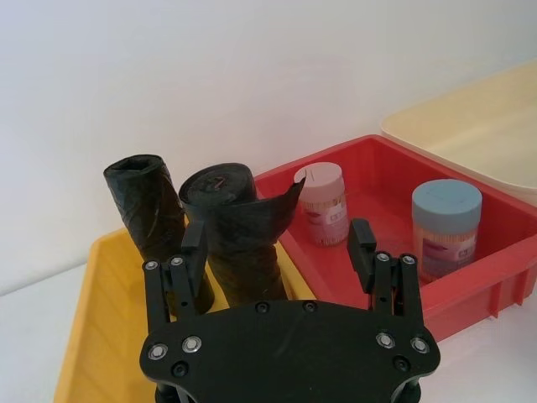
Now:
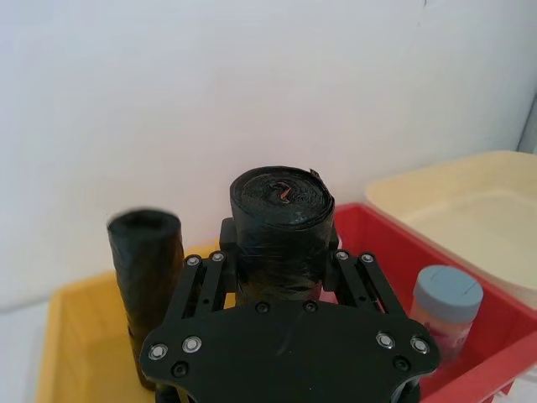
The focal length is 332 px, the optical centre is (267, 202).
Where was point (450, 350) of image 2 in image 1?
[452, 263]
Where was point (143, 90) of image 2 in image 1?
[135, 51]
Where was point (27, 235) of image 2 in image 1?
[67, 198]
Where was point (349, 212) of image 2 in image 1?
[363, 144]
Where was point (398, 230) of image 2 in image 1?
[409, 154]
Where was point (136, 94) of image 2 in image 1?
[129, 56]
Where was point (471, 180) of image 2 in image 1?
[518, 95]
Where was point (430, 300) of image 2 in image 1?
[424, 213]
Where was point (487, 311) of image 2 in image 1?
[496, 221]
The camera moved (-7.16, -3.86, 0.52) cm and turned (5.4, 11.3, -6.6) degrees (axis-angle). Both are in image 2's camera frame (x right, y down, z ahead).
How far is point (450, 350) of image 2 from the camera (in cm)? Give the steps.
In image 1: (452, 263)
Lens distortion: small
Without the rotation = (452, 263) rotated by (-5.4, -11.3, 6.6) degrees = (368, 306)
Parallax in x = 368 - 450 = -82 px
Pixels from centre = 368 - 267 = 101 px
Depth = (focal length * move right - pixels from centre * move ahead) / parallax = (332 * (-7.16) - 101 * 0.52) / (-82) = (-2377.12 - 52.52) / (-82) = -2429.64 / (-82) = 29.6 cm
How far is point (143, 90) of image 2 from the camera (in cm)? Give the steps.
In image 1: (135, 51)
Lens distortion: small
Without the rotation = (135, 51) rotated by (-5.4, -11.3, 6.6) degrees = (78, 56)
Parallax in x = 78 - 143 = -65 px
Pixels from centre = 78 - 267 = -189 px
Depth = (focal length * move right - pixels from centre * move ahead) / parallax = (332 * (-7.16) - (-189) * 0.52) / (-65) = (-2377.12 - (-98.28)) / (-65) = -2278.84 / (-65) = 35.1 cm
